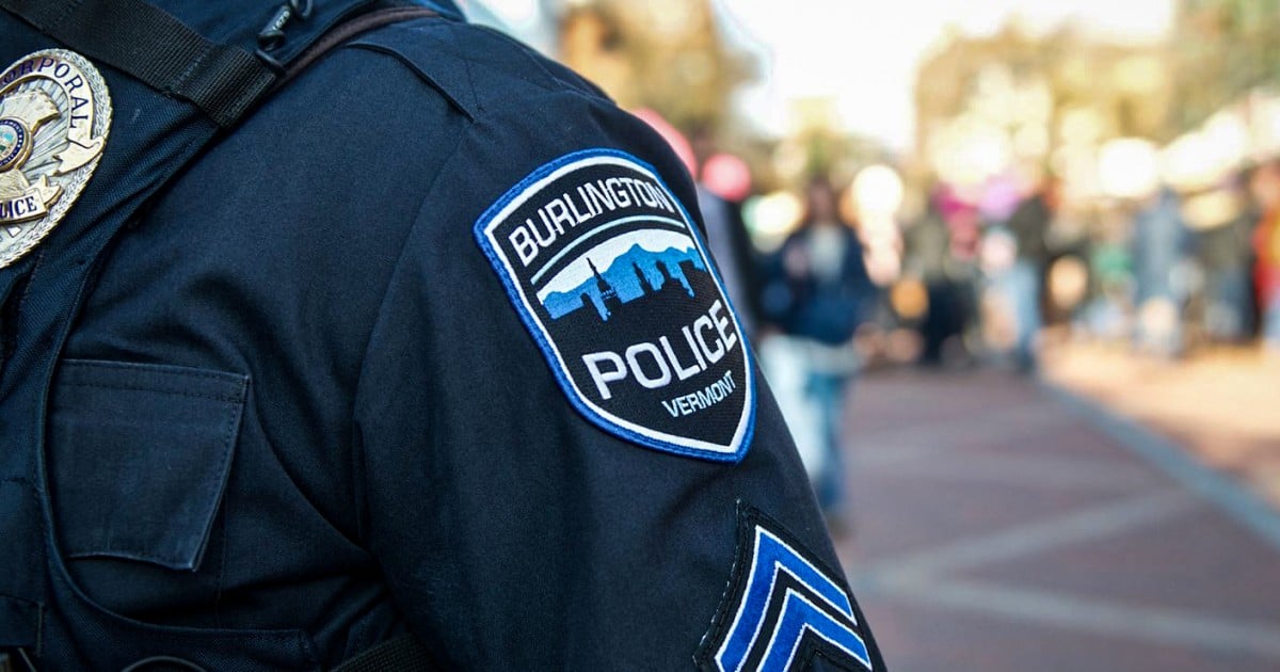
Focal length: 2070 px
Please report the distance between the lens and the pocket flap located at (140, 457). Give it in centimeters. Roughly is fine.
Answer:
The camera is 68 cm from the pocket flap located at (140, 457).
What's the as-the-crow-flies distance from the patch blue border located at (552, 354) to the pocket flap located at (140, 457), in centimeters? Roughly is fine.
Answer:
The distance is about 14 cm.
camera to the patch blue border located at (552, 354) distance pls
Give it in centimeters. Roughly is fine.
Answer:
About 66 cm.
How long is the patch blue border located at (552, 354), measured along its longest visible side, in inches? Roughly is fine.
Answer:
Roughly 4 in at its longest.
